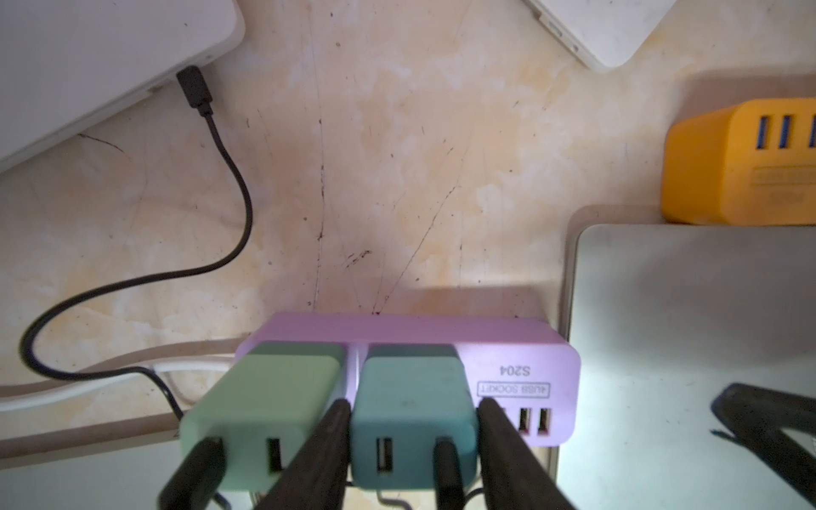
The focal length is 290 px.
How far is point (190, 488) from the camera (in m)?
0.07
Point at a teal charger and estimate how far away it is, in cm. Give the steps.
Pixel: (411, 406)
Edges: (352, 418), (477, 417)
Apparent size = √((477 - 352)² + (418 - 417)²) = 125 px
True size ≈ 3.7 cm
Distance from the camera = focal length × true size / apparent size = 290 × 3.7 / 125 = 8.6 cm
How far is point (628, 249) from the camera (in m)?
0.14
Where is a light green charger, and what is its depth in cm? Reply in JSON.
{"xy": [264, 398], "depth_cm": 9.2}
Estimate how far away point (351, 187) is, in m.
0.15
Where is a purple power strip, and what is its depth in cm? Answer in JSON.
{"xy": [521, 352], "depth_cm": 13.0}
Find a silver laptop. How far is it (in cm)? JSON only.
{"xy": [684, 331], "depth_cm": 14.7}
